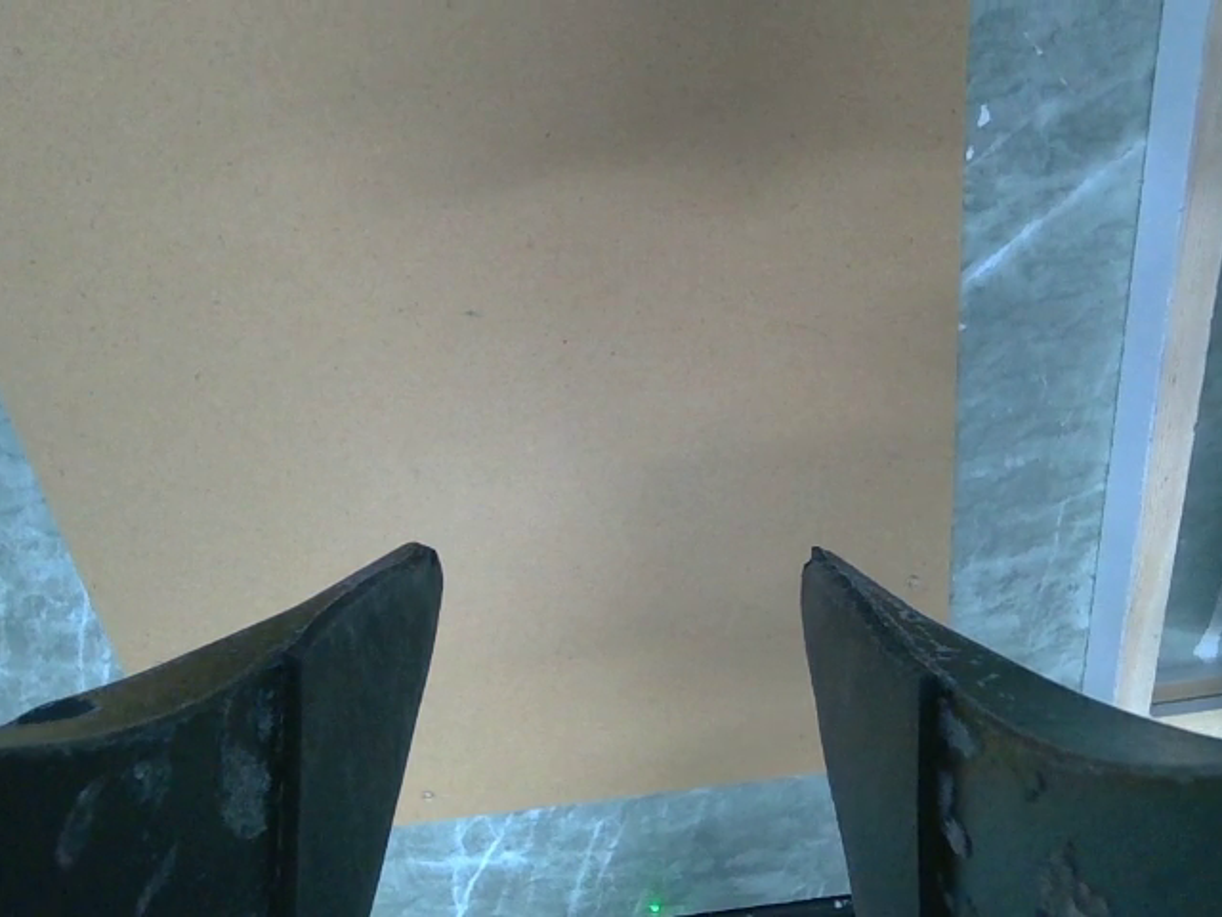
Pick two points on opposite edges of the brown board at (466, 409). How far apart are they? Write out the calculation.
Actual span ≈ 30.9 cm
Opposite edges: (8, 409), (951, 409)
Span in pixels = 951 - 8 = 943 px
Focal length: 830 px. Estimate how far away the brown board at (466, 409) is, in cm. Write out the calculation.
Distance from the camera = focal length · actual span / span in pixels = 830 · 30.9 / 943 = 27.2 cm
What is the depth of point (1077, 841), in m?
0.055
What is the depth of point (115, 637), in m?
0.297
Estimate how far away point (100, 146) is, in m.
0.234
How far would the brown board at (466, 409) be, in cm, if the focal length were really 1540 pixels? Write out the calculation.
Distance from the camera = focal length · actual span / span in pixels = 1540 · 30.9 / 943 = 50.5 cm
